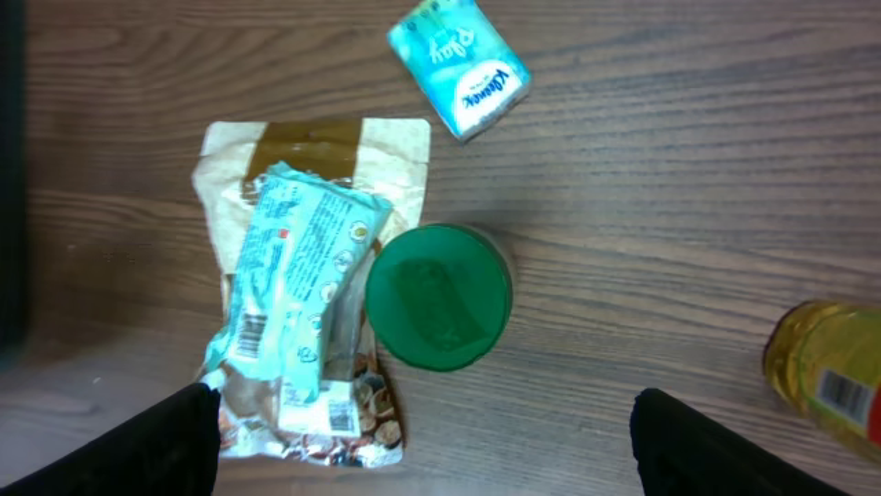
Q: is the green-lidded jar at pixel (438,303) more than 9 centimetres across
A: no
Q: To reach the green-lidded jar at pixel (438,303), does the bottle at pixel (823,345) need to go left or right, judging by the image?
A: left
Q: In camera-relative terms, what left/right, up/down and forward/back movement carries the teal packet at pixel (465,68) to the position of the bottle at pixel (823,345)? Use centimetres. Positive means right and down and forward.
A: 16.5, 14.4, -3.9
